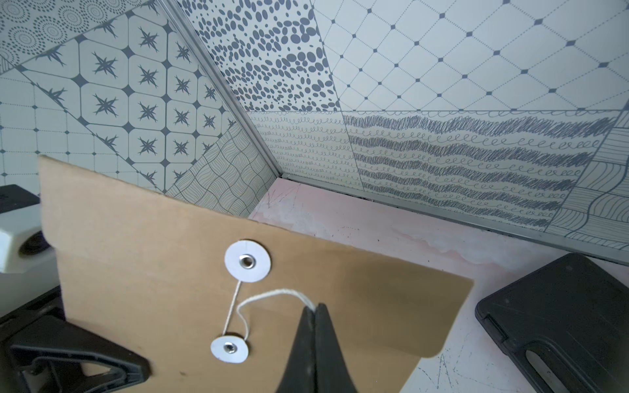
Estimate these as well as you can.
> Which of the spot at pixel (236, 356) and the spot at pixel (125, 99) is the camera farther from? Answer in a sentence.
Given the spot at pixel (236, 356) and the spot at pixel (125, 99), the farther one from the lens is the spot at pixel (125, 99).
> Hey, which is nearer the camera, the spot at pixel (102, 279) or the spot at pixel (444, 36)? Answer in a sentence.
Between the spot at pixel (102, 279) and the spot at pixel (444, 36), the one closer to the camera is the spot at pixel (102, 279).
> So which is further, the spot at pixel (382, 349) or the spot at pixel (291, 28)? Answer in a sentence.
Of the spot at pixel (382, 349) and the spot at pixel (291, 28), the camera is farther from the spot at pixel (291, 28).
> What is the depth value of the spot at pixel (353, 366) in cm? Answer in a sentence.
Looking through the camera, the spot at pixel (353, 366) is about 13.1 centimetres away.
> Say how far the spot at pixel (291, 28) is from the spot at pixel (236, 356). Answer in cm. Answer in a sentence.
The spot at pixel (291, 28) and the spot at pixel (236, 356) are 50.0 centimetres apart.
